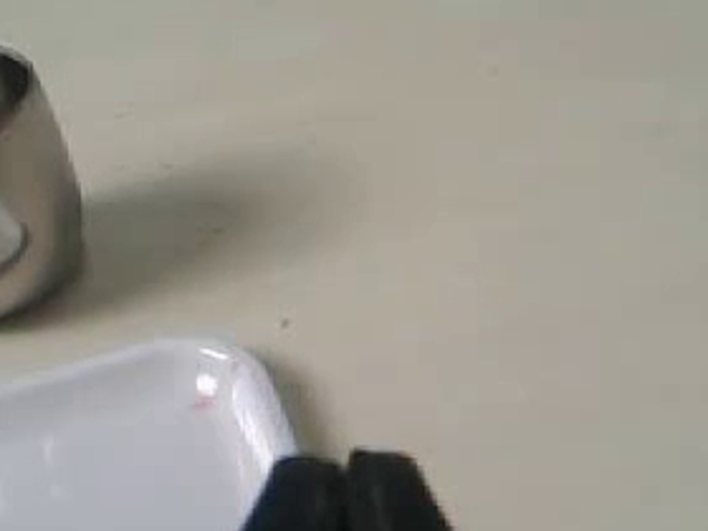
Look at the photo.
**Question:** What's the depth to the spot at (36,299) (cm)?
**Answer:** About 41.0 centimetres from the camera.

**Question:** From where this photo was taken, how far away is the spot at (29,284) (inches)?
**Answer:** 15.8 inches or so.

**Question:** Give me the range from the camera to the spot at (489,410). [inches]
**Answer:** Its depth is about 14.2 inches.

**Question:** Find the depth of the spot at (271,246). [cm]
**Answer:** The spot at (271,246) sits about 43.1 centimetres away.

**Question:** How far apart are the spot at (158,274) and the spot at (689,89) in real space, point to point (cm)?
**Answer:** Best guess: 21.6 centimetres.

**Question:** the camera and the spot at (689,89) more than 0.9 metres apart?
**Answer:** No.

